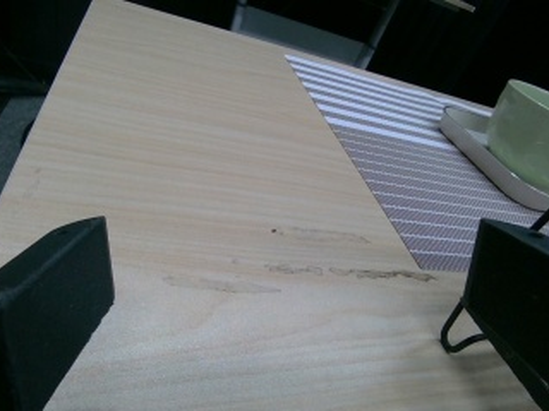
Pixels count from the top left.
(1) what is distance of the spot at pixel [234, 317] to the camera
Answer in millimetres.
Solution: 142 mm
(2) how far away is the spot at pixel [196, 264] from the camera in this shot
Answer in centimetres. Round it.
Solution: 15 cm
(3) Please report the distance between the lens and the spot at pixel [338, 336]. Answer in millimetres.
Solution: 153 mm
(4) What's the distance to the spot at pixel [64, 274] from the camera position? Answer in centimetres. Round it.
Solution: 7 cm
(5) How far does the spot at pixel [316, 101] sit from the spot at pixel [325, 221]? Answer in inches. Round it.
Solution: 7 in
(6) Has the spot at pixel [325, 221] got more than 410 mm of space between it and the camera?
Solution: no
